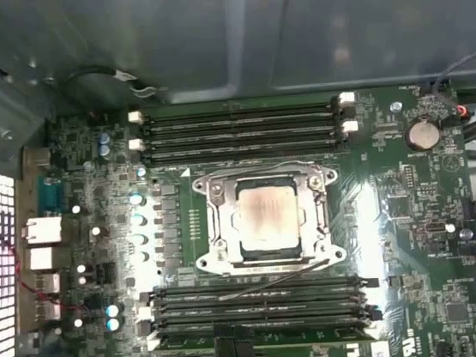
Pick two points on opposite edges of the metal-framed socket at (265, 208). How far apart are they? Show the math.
True size ≈ 7.6 cm
Endpoints: (262, 167), (272, 273)
Apparent size = √((272 − 262)² + (273 − 167)²) = 106 px
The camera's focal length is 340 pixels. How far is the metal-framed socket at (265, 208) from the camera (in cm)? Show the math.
Distance from the camera = focal length × true size / apparent size = 340 × 7.6 / 106 = 24.4 cm
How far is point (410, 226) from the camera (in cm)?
23.7
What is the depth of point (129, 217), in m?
0.25
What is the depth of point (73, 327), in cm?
24.6
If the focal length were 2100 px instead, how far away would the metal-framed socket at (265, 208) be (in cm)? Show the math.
Distance from the camera = focal length × true size / apparent size = 2100 × 7.6 / 106 = 150.6 cm
